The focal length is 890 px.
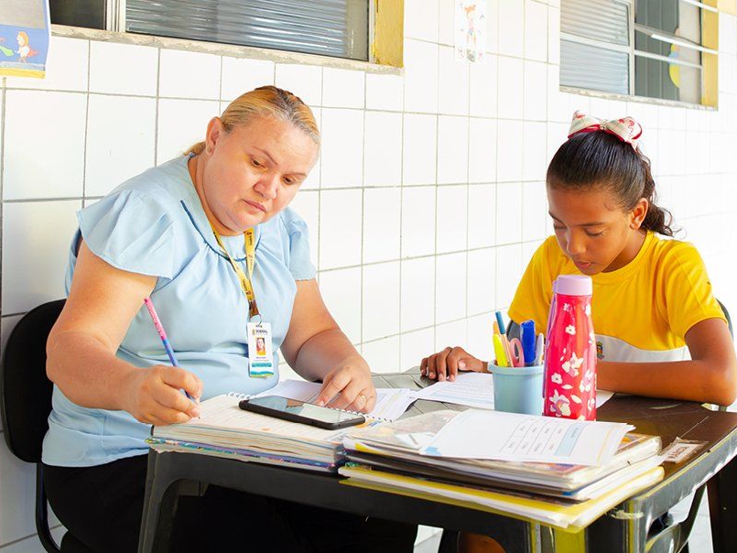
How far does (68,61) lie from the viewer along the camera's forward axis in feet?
6.63

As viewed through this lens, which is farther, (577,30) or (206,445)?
(577,30)

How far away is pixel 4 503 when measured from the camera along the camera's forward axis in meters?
1.98

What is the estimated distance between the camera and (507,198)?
3750 millimetres

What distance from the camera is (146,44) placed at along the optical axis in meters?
2.23

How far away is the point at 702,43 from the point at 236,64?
13.7ft

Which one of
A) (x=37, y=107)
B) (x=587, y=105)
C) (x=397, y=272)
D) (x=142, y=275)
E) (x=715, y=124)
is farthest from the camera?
(x=715, y=124)

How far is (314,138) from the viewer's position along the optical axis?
1.82m

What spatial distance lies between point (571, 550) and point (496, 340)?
0.45 metres

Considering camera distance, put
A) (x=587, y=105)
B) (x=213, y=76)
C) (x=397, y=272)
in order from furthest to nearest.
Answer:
(x=587, y=105) → (x=397, y=272) → (x=213, y=76)

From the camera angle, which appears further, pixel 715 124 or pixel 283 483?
pixel 715 124

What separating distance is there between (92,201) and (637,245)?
4.16 ft

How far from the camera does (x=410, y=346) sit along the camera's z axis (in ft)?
10.7

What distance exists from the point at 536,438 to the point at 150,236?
84 centimetres

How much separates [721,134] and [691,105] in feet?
1.68

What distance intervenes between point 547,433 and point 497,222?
2.57 metres

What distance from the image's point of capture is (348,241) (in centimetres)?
291

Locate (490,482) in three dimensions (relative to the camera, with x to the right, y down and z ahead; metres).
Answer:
(0.14, 0.24, 1.05)

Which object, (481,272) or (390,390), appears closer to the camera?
(390,390)

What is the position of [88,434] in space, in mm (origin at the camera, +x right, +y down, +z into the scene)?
(-528, 298, 1682)

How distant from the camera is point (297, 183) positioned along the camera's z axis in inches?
72.1

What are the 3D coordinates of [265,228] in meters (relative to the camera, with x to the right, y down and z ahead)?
(-0.22, -0.11, 1.96)

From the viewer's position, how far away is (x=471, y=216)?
139 inches
